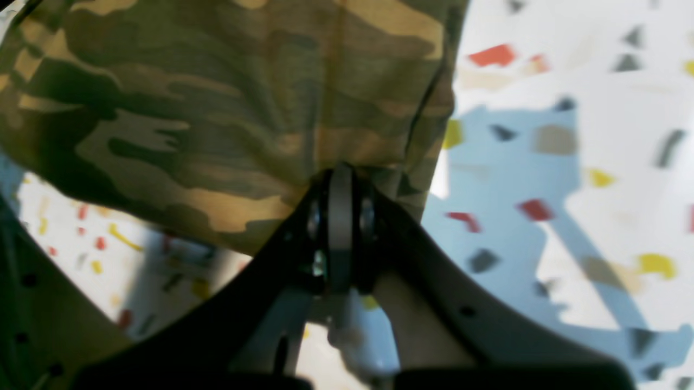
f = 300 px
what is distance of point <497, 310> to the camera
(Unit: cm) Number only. 5.7
